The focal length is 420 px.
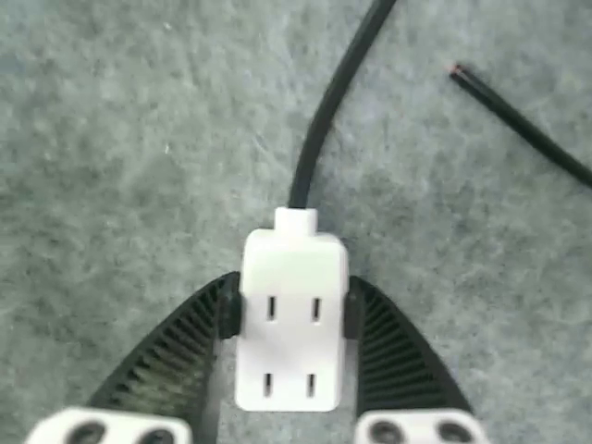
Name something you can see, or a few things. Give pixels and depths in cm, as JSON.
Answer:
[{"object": "white outlet socket", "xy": [289, 355], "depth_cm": 11.6}]

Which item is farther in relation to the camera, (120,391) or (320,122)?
(320,122)

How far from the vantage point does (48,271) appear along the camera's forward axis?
0.14 m

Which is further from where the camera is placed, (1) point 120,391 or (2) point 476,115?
(2) point 476,115

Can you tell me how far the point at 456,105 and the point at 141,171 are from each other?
0.09m

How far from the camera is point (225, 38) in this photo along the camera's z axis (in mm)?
115

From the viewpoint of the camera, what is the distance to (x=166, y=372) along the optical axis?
87mm

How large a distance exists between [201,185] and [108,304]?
0.170 feet

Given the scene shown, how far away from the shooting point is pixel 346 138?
11.9 cm

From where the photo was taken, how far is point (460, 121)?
0.12m

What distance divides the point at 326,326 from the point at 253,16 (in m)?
0.09

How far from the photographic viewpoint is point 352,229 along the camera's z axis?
4.93 inches

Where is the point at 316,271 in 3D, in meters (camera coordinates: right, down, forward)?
(0.003, 0.013, 0.113)

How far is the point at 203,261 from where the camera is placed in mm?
132

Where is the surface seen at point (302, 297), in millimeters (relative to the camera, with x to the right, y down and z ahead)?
(-1, 21, 114)

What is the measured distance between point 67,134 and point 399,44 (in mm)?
99

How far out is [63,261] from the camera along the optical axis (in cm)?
13.5
